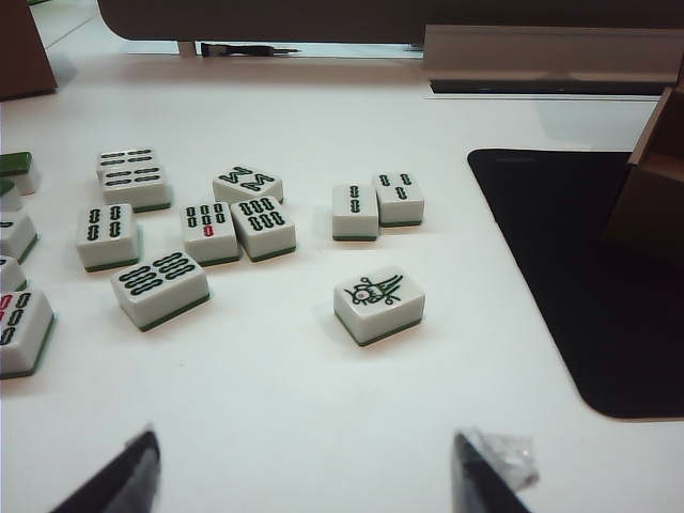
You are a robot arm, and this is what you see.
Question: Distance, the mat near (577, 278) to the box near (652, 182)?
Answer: 76 mm

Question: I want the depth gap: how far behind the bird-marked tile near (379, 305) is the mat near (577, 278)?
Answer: 53 mm

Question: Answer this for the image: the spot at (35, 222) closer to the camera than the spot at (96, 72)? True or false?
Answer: true

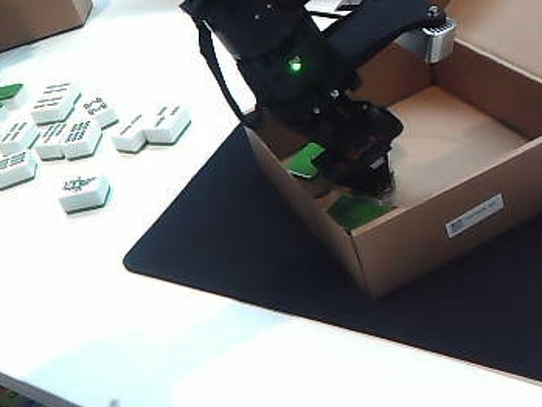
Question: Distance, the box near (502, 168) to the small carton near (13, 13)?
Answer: 849 mm

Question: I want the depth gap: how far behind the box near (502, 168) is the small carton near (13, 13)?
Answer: 590 mm

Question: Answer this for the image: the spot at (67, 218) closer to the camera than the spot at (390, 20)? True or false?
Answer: false

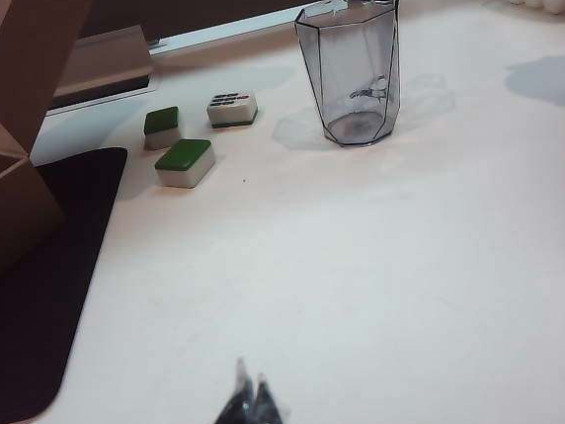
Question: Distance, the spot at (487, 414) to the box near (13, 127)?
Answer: 340 mm

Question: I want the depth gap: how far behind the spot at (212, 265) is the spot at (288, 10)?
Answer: 428 mm

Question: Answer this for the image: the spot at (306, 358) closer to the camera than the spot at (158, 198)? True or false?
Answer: true

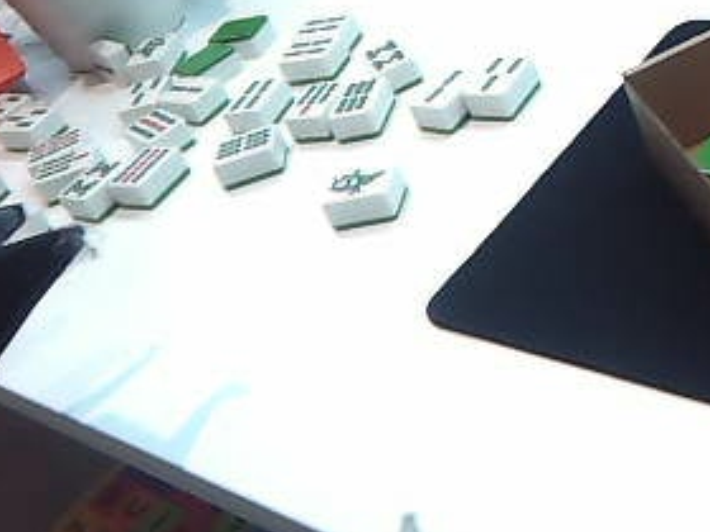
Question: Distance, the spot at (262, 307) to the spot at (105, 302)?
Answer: 123 mm

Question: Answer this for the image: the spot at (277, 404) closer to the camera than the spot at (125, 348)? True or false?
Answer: true

